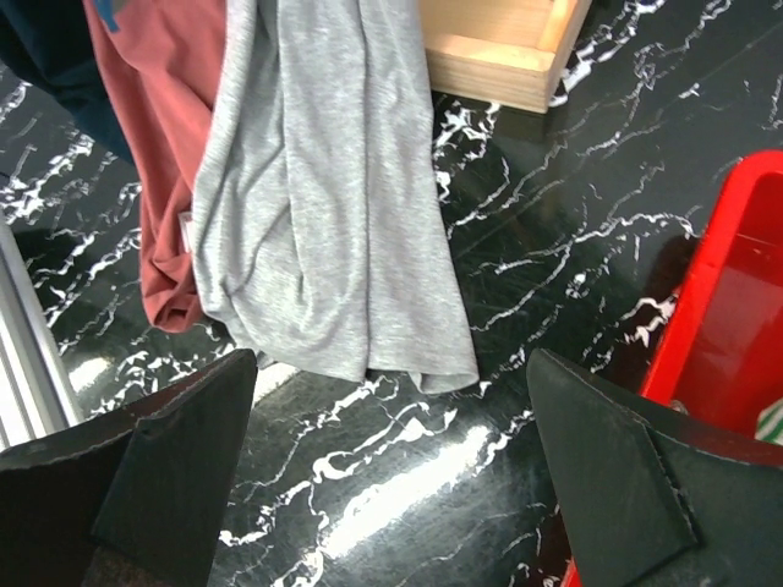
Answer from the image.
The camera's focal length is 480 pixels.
Q: For alignment with the red bin located at (728, 330), is a rightward move of the end effector required? (Y/N)
A: Y
